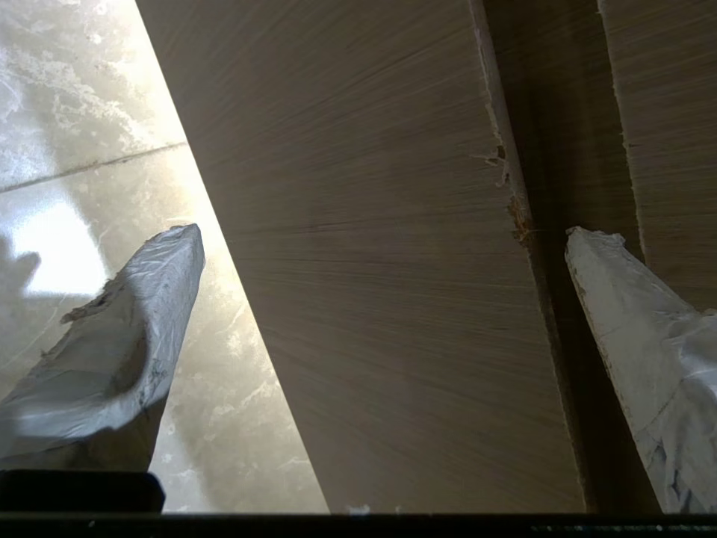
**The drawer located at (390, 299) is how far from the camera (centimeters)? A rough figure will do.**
Depth: 18 cm.

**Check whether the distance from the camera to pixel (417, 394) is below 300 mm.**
Yep

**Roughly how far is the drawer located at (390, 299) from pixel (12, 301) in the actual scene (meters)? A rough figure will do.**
Around 0.43 m.

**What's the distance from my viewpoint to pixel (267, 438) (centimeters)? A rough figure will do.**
Roughly 60 cm.

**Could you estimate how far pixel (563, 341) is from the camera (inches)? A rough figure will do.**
6 in.

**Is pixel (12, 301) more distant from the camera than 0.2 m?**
Yep

